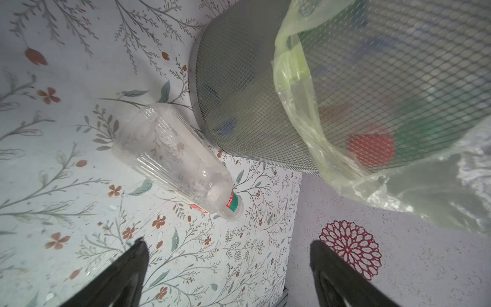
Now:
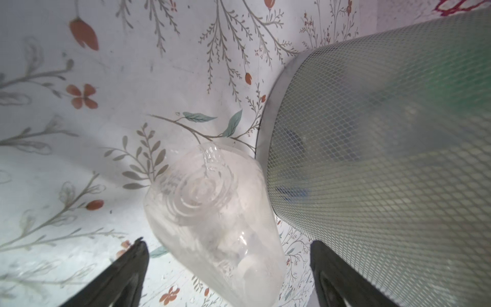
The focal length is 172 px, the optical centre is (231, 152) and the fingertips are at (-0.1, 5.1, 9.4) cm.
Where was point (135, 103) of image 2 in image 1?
[85, 93]
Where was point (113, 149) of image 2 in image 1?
[80, 125]
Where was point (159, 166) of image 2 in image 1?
[117, 132]
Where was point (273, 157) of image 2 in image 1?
[204, 108]
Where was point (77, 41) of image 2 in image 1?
[33, 62]
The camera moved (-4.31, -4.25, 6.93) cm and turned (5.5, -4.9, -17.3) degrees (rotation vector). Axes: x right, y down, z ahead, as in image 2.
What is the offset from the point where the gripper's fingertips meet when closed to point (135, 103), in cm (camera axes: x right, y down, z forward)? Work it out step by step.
Same point in image 1: (85, 93)
Lens distortion: small
Without the rotation = (85, 93) rotated by (-5.5, 4.9, 17.3) degrees = (132, 79)
Shift in y = 79 - 103 = -24 px
Pixels from centre = 79 - 152 = -73 px
Depth = (focal length × move down - pixels from centre × move ahead) / shift = (172 × (-4.25) - (-73) × 6.93) / (-24) = (-731 - (-505.89)) / (-24) = -225.11 / (-24) = 9.4 cm
Right of the camera ≈ -5.2 cm
Down from the camera ≈ -2.5 cm
From the fingertips = (right, down, depth) - fingertips = (-5.2, -2.5, 9.4) - (-0.1, 5.1, 9.4) = (-5.1, -7.6, 0.0) cm
Between the fingers? no
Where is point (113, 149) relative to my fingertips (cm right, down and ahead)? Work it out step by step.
Same point in image 1: (80, 125)
Lens distortion: small
Without the rotation = (80, 125) rotated by (-5.5, 4.9, 17.3) degrees = (118, 105)
Shift in y = 105 - 149 = -44 px
Pixels from centre = 105 - 152 = -47 px
Depth = (focal length × move down - pixels from centre × move ahead) / shift = (172 × (-4.25) - (-47) × 6.93) / (-44) = (-731 - (-325.71)) / (-44) = -405.29 / (-44) = 9.2 cm
Right of the camera = (x - centre x) × depth / focal length = (113 - 231) × 9.2 / 172 = -6.3 cm
Down from the camera = (y - centre y) × depth / focal length = (149 - 152) × 9.2 / 172 = -0.2 cm
From the fingertips = (right, down, depth) - fingertips = (-6.3, -0.2, 9.2) - (-0.1, 5.1, 9.4) = (-6.2, -5.3, -0.2) cm
Between the fingers? no
